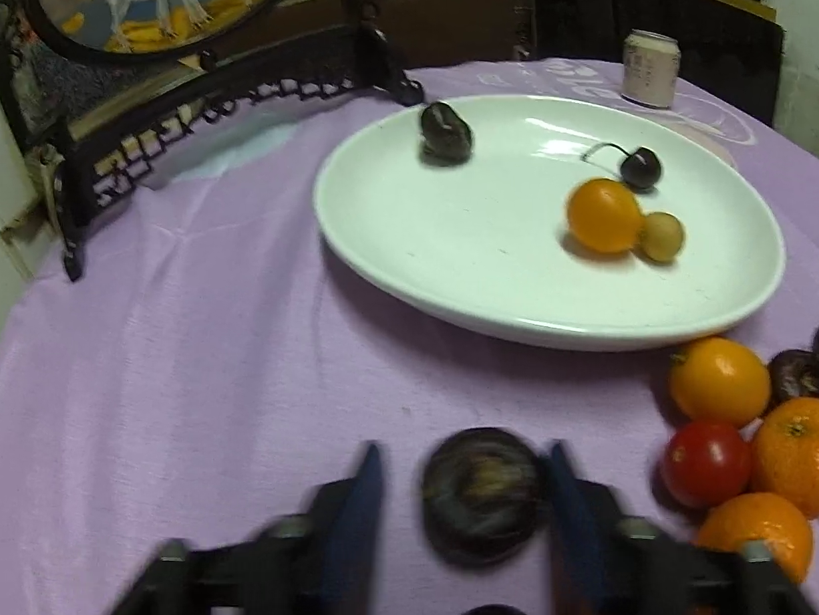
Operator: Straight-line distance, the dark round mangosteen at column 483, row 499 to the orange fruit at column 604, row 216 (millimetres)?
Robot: ~133 millimetres
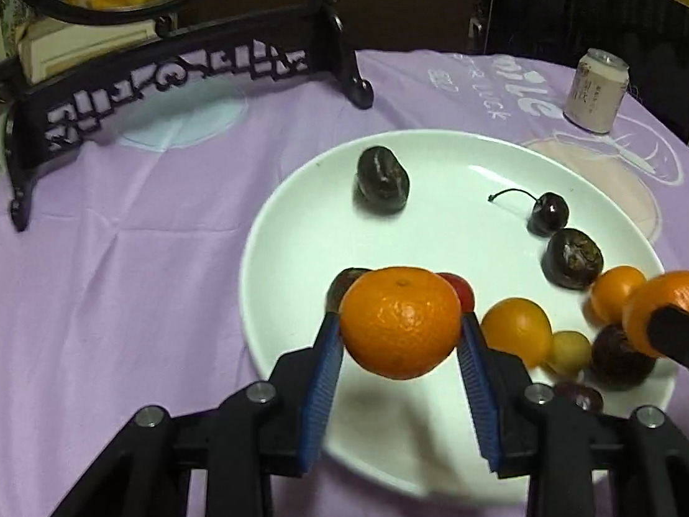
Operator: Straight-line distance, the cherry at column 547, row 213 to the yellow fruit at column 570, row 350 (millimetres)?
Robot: ~106 millimetres
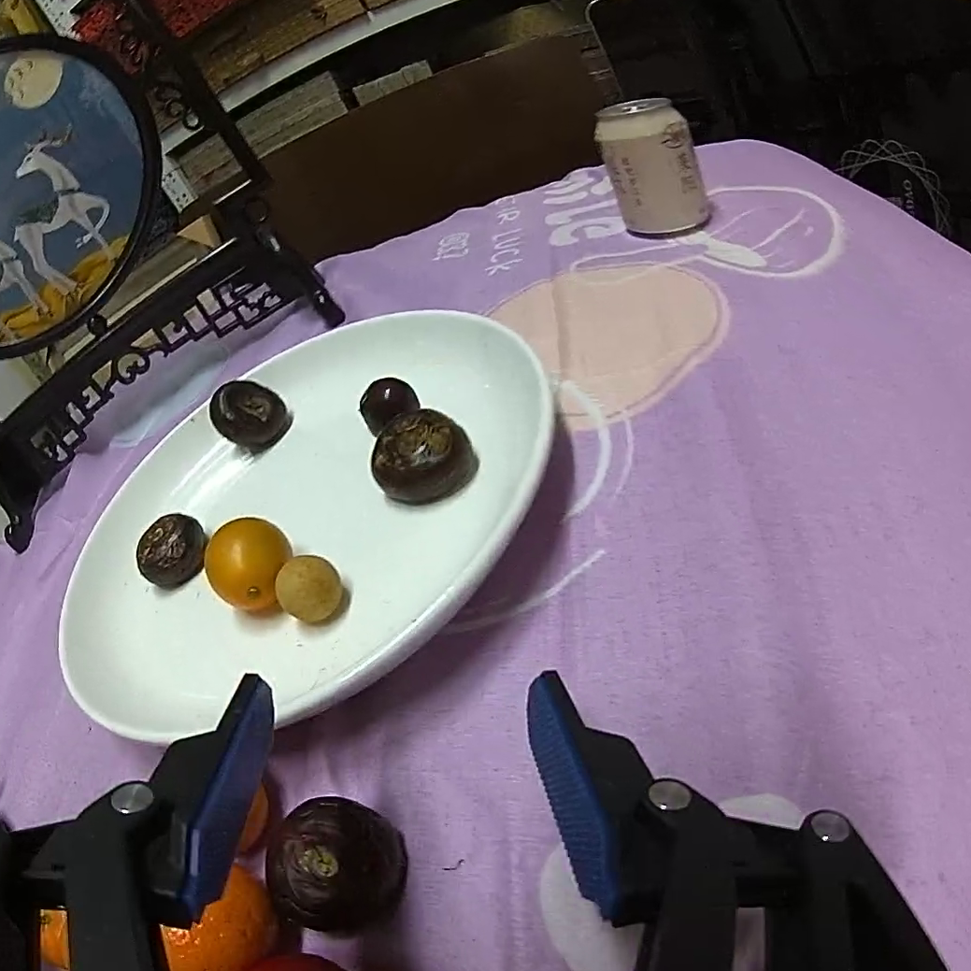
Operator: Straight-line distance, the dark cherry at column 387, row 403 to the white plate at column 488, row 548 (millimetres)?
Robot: ~117 millimetres
